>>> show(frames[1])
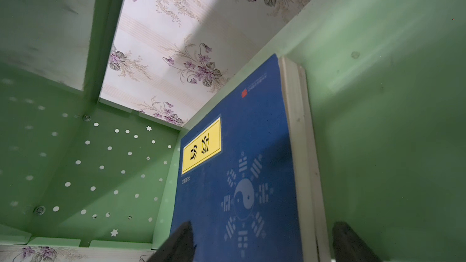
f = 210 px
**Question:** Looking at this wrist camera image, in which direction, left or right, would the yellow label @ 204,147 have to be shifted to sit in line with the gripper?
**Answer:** Right.

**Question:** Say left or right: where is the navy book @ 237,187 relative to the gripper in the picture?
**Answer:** Left.

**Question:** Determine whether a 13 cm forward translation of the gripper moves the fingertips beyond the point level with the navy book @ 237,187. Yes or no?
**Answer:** Yes.

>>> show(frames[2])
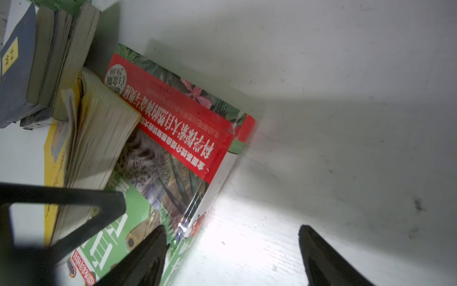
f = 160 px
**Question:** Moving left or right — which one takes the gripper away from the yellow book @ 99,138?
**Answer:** Right.

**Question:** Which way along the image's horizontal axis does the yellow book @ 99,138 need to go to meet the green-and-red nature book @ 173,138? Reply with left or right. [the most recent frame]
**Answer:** Right.

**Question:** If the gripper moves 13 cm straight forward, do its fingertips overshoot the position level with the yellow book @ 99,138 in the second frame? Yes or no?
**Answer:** Yes.

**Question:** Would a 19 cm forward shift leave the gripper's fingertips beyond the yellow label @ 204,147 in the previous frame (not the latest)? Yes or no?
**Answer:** Yes.

